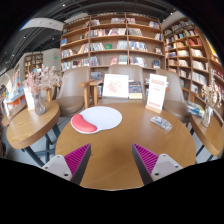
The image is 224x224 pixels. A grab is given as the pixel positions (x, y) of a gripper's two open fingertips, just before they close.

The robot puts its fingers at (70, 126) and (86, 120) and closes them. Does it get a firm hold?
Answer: Yes

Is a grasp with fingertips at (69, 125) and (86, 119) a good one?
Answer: Yes

